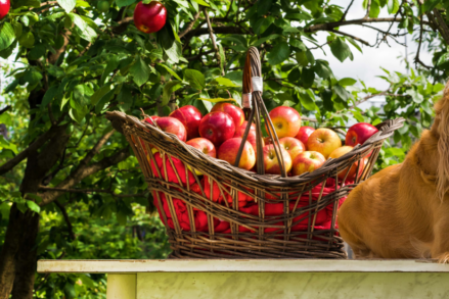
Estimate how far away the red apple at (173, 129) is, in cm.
327.7
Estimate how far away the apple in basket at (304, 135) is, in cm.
350.7
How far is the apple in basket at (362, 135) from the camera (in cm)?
348.8
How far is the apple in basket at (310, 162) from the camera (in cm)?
332.8
